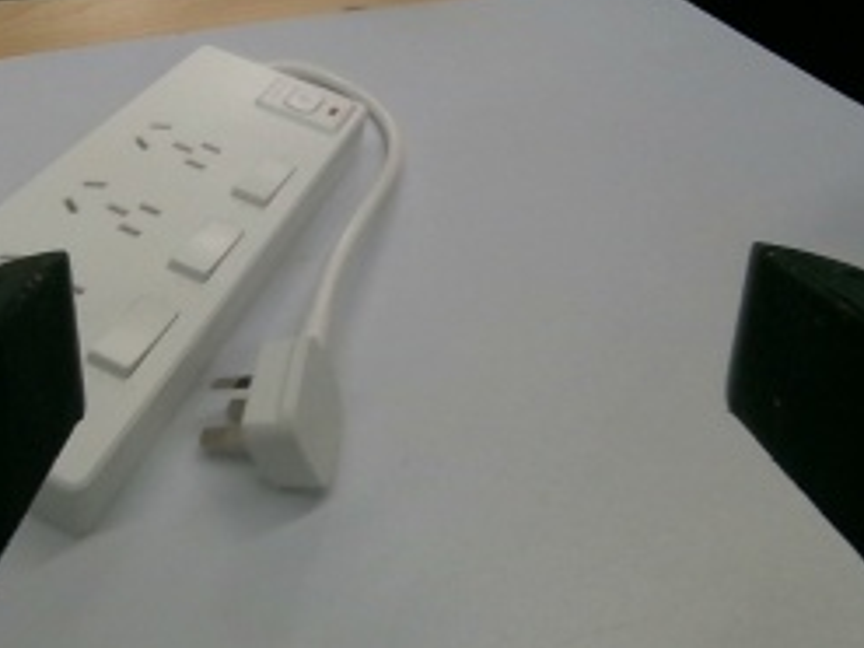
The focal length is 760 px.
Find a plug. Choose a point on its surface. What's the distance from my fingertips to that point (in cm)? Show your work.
Where the fingertips would meet: pixel (390, 288), depth ≈ 11.4 cm
Plug: pixel (281, 432), depth ≈ 20.3 cm
Ahead = object depth - fingertip depth = 20.3 - 11.4 = 8.9 cm
Right of the fingertips ≈ -2.2 cm
Down from the fingertips ≈ 4.4 cm
Straight-line distance = sqrt(ahead^2 + right^2 + down^2) = sqrt(8.9^2 + (-2.2)^2 + 4.4^2) = 10.2 cm
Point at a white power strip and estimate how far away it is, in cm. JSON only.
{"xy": [173, 201], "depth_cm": 27.3}
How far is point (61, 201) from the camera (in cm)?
26.4
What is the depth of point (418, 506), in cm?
23.1
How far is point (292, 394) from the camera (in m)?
0.207
